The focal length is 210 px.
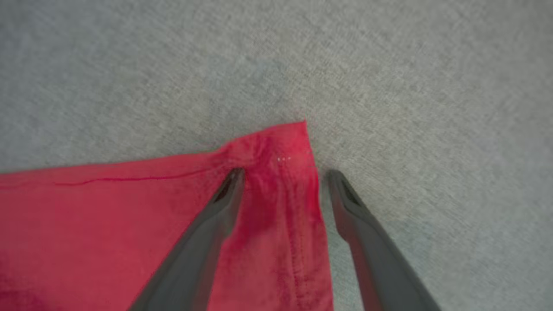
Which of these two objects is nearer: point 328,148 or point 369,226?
point 369,226

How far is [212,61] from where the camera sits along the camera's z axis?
88mm

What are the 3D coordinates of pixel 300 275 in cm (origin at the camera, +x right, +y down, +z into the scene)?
(1.2, 6.0, 10.4)

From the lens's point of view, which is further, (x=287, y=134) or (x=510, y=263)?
(x=510, y=263)

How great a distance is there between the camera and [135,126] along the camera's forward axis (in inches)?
3.60

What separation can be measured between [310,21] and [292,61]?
0.02 m

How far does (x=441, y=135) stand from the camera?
3.89 inches

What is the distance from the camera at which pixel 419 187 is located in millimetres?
102

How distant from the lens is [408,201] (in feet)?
0.34

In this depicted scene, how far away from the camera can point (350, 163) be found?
9.8 centimetres

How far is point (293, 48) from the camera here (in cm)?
8.9

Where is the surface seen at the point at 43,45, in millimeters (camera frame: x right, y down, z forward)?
(-98, -46, 84)

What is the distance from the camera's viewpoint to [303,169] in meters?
0.09

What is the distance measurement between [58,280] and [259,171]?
0.388 ft

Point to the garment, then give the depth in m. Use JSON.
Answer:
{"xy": [277, 147], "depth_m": 0.092}

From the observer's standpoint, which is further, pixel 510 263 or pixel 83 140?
pixel 510 263

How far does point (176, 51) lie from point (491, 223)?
177mm
